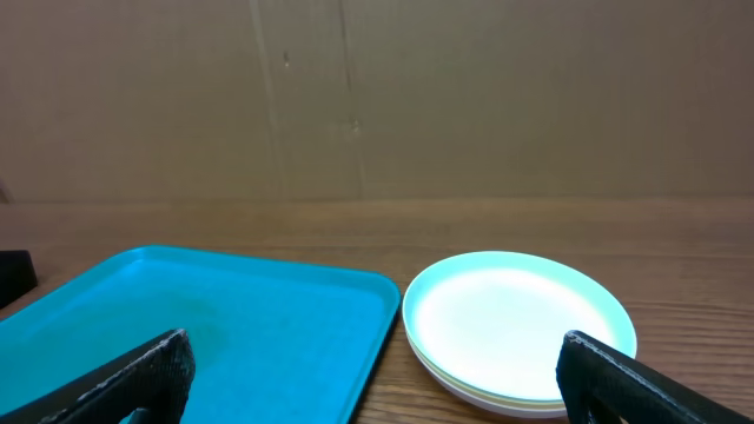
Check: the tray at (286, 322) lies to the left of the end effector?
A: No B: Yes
B: Yes

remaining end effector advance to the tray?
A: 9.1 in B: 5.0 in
A: 9.1 in

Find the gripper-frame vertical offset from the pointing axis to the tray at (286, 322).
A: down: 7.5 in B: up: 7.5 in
A: down: 7.5 in

